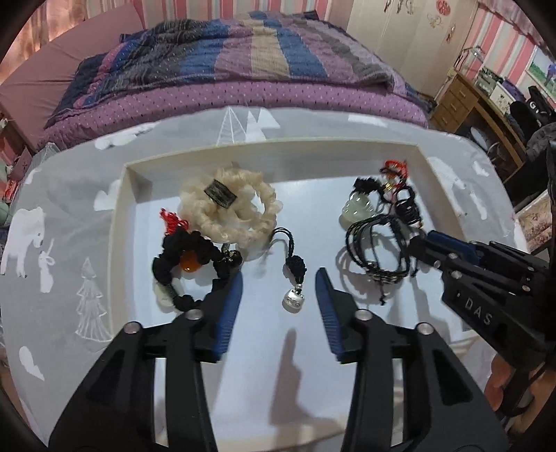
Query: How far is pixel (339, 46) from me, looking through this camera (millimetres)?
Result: 980
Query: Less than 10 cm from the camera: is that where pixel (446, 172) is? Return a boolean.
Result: False
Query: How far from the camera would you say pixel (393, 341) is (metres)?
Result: 0.063
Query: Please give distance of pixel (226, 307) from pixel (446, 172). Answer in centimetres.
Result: 34.8
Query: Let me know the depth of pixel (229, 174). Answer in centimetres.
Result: 17.0
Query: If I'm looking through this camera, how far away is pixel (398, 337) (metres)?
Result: 0.065
